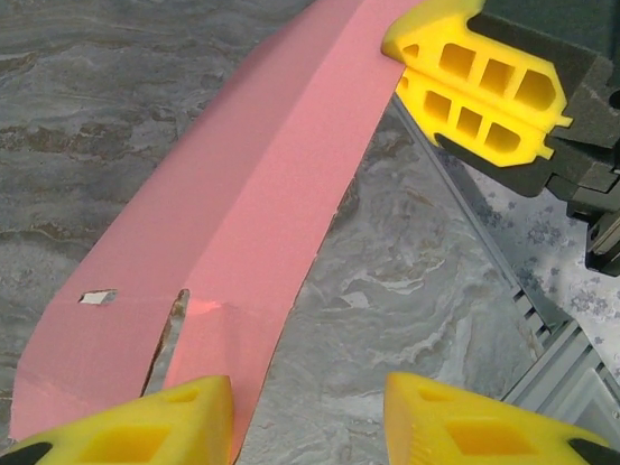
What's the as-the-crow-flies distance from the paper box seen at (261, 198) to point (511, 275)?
63.1 cm.
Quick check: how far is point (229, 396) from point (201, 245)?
4.2 cm.
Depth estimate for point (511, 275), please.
66.0 cm.
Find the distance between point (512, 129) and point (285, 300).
8.6 cm.
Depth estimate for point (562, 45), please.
10.9 cm.
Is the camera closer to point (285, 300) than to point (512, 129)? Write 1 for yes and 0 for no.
1
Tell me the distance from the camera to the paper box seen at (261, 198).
11.7 cm.
